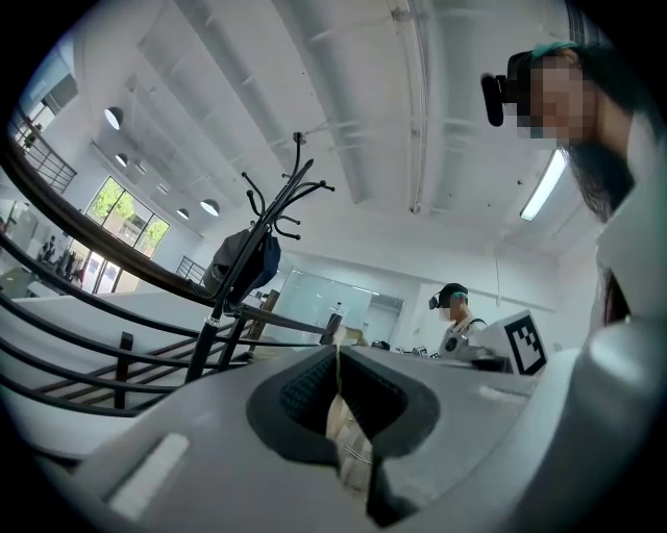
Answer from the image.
range to pixel (266, 142): 2.49 meters
closer to camera (pixel (439, 155) vs pixel (258, 150)): pixel (439, 155)
pixel (266, 142)–pixel (439, 155) distance: 3.05 meters
depth of pixel (468, 348): 0.12 meters
pixel (251, 163) vs pixel (225, 268) nearer: pixel (225, 268)
camera-to-pixel (470, 354) distance: 0.12 meters
